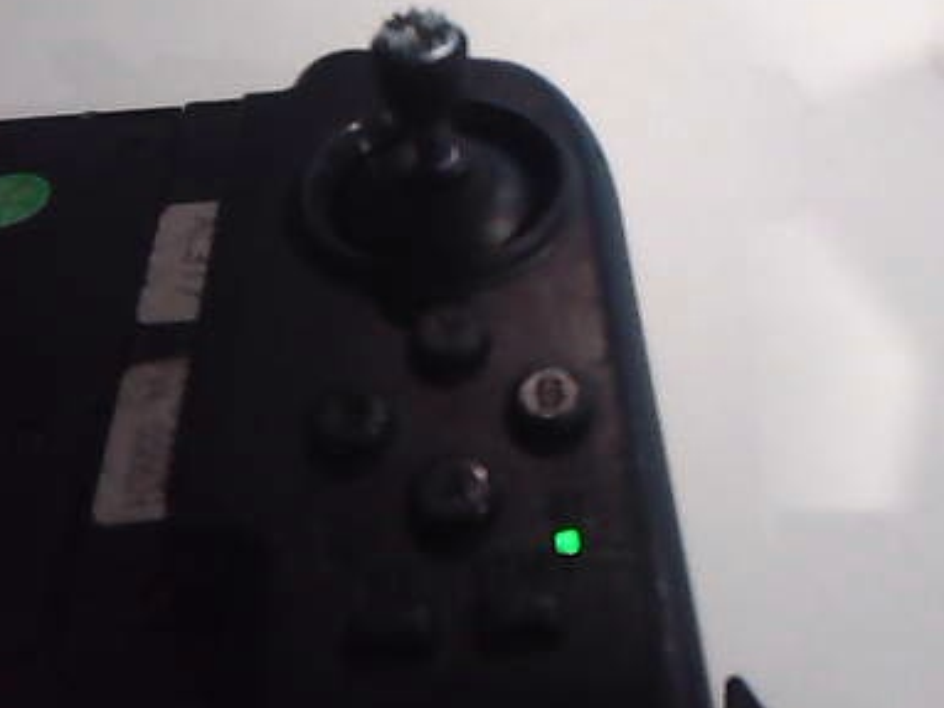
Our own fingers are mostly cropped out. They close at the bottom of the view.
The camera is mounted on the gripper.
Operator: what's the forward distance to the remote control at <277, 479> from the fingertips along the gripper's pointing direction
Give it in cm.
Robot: 0.9 centimeters
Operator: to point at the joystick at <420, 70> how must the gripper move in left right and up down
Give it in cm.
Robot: 0.7 centimeters left and 4.1 centimeters up
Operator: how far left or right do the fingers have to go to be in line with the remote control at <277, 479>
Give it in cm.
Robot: 1.7 centimeters left
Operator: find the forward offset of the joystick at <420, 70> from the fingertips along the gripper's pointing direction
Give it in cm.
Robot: 3.7 centimeters
